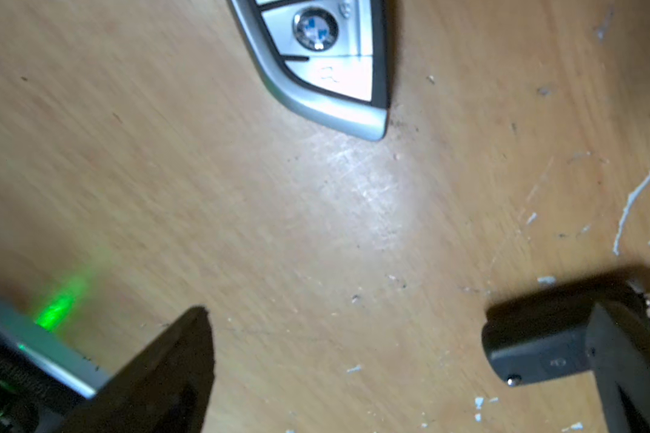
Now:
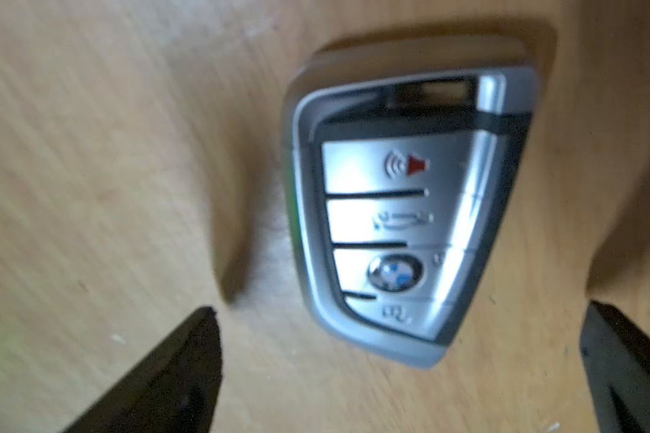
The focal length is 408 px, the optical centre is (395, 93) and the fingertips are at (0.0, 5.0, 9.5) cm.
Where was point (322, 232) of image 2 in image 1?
out of view
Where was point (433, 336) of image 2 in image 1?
[369, 96]
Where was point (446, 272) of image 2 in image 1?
[355, 23]
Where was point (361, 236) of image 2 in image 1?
out of view
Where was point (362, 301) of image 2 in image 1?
[300, 64]
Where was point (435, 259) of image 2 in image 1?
[342, 11]
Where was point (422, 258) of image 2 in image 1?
[331, 10]
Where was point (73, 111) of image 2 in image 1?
out of view
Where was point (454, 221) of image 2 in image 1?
out of view
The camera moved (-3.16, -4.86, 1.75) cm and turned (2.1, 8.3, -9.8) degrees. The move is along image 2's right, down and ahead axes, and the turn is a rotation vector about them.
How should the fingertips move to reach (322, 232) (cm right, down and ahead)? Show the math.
Match in image 1: out of view, so can't triangulate
Estimated depth ≈ 7.4 cm
Right of the camera = (x − centre x) × depth / focal length = (322 − 395) × 7.4 / 408 = -1.3 cm
Down from the camera = (y − centre y) × depth / focal length = (232 − 93) × 7.4 / 408 = 2.5 cm
From the fingertips = (right, down, depth) − fingertips = (-1.3, 2.5, 7.4) − (0.0, 5.0, 9.5) = (-1.3, -2.5, -2.1) cm
Between the fingers? no
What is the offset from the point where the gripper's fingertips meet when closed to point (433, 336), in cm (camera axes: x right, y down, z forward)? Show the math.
Match in image 1: (369, 96)
Lens distortion: small
Without the rotation = (369, 96) rotated by (-2.1, -8.3, 9.8) degrees = (307, 101)
Shift in y = 101 − 336 = -235 px
Pixels from centre = 101 − 93 = 8 px
Depth = (focal length × move down − pixels from centre × move ahead) / shift = (408 × (-4.86) − 8 × 1.75) / (-235) = (-1982.88 − 14) / (-235) = -1996.88 / (-235) = 8.5 cm
Right of the camera ≈ 0.8 cm
Down from the camera ≈ 4.7 cm
From the fingertips = (right, down, depth) − fingertips = (0.8, 4.7, 8.5) − (0.0, 5.0, 9.5) = (0.8, -0.3, -1.0) cm
Between the fingers? yes
